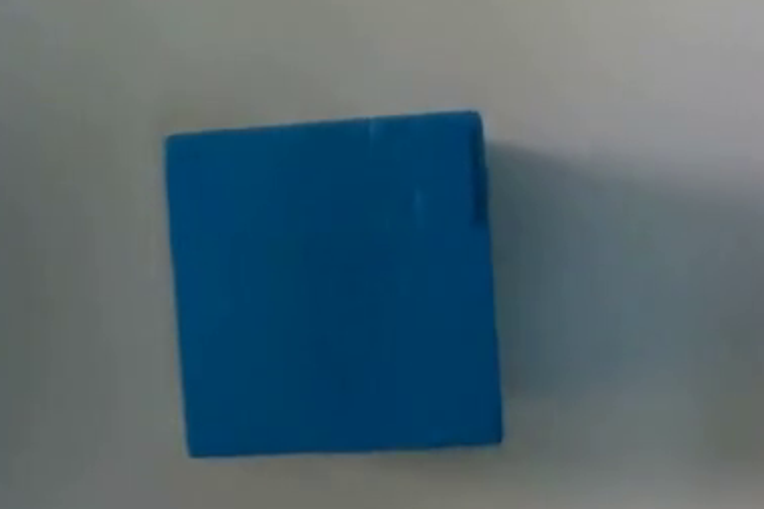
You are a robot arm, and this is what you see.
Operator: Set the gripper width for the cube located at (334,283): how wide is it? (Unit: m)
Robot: Approximately 0.049 meters.
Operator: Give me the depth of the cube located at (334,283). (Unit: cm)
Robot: Approximately 19.3 centimeters.
